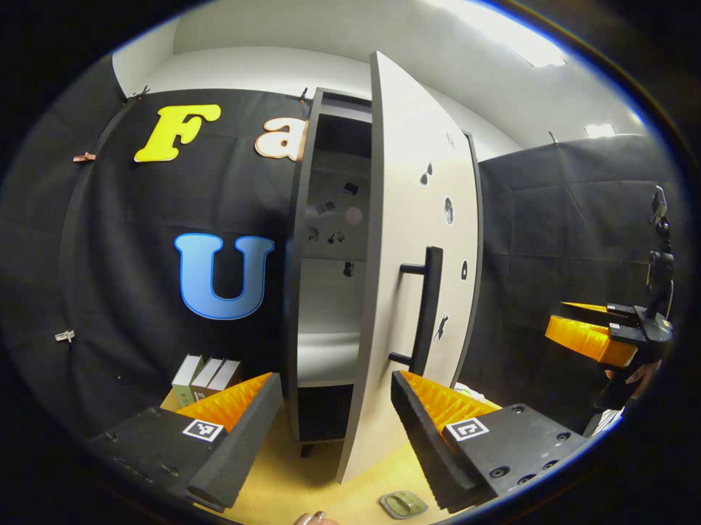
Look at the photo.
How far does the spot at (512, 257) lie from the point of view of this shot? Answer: around 965 mm
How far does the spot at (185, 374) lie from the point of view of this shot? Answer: around 373 mm
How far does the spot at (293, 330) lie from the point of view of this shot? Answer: around 338 mm
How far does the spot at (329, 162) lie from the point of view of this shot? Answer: around 668 mm
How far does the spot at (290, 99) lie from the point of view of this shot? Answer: around 727 mm
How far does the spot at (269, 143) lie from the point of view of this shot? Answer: around 710 mm
